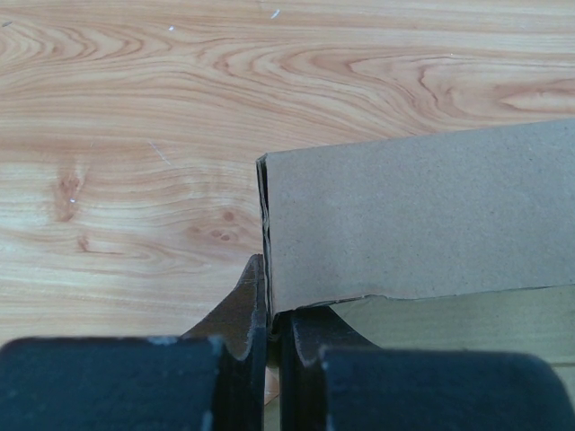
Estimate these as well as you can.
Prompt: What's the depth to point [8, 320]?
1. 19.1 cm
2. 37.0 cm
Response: 1

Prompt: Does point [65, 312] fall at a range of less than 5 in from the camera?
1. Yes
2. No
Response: 2

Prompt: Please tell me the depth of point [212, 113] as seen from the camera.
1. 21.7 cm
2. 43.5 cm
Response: 1

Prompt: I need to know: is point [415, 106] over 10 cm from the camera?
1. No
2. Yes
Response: 2

